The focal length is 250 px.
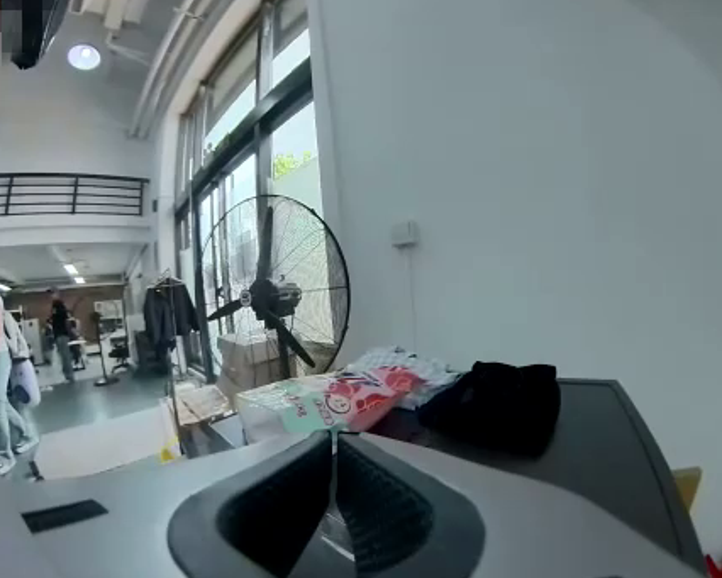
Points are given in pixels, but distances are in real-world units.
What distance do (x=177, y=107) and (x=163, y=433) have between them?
4849 mm

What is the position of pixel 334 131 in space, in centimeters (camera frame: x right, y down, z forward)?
(-10.9, -71.6, 106.7)

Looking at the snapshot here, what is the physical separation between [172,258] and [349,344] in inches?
147.49

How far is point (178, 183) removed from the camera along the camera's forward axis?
11.342 feet

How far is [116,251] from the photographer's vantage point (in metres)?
3.362

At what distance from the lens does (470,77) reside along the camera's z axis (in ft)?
2.328

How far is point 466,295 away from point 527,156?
1.508ft

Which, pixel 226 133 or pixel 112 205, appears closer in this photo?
pixel 226 133

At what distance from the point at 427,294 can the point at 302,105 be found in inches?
70.75

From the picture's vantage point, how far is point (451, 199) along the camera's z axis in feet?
2.634

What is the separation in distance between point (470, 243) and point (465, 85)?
1.784 ft

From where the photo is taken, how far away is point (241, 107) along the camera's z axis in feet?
7.313

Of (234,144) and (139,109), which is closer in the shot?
(234,144)

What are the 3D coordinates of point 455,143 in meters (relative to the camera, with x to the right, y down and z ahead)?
(0.313, -0.479, 0.773)

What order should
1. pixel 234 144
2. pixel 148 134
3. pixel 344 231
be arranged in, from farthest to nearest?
pixel 148 134
pixel 234 144
pixel 344 231

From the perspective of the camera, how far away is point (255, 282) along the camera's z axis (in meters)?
0.899

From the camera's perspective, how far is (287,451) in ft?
0.263

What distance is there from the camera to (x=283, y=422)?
0.259 metres

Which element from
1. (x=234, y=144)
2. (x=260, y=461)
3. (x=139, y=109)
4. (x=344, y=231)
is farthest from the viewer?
(x=139, y=109)

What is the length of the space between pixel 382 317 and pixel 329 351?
0.271 m

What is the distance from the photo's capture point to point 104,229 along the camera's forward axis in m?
3.100

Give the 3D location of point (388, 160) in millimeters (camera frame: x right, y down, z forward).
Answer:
(110, -486, 923)

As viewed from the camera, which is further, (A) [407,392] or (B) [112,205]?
(B) [112,205]
